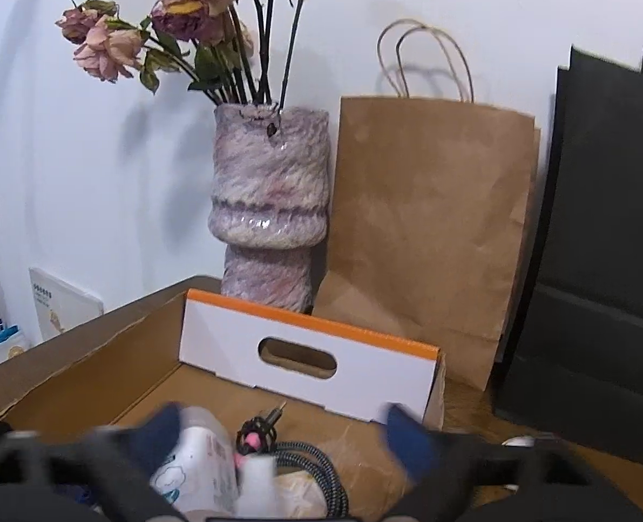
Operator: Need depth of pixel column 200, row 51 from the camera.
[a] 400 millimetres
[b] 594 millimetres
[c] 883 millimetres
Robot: a
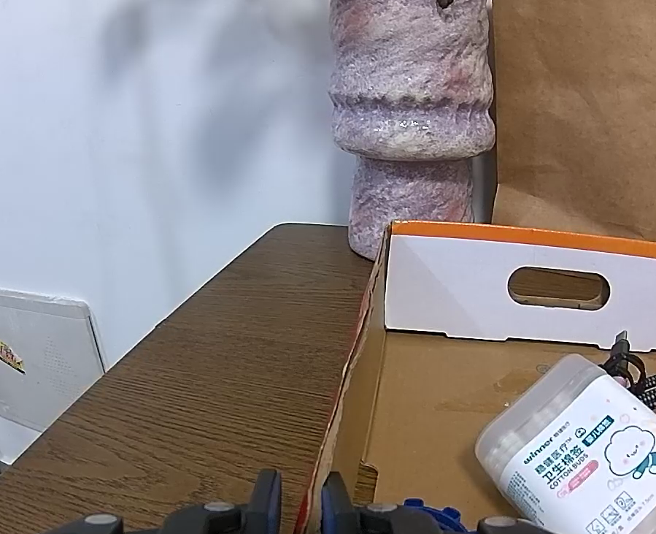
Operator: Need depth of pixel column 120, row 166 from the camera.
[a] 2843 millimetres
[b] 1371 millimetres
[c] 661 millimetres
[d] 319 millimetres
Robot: c
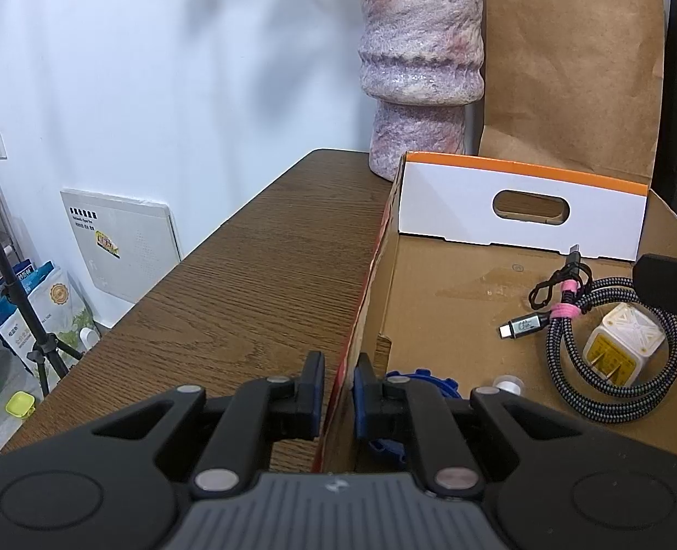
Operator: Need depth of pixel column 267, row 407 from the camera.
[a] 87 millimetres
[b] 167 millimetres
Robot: a
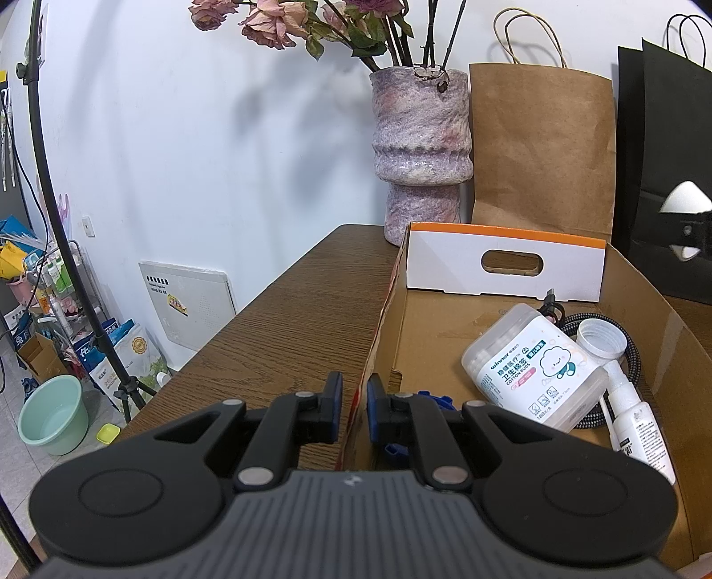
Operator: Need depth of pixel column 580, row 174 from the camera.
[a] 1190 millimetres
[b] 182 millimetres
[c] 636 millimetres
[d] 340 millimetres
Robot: d
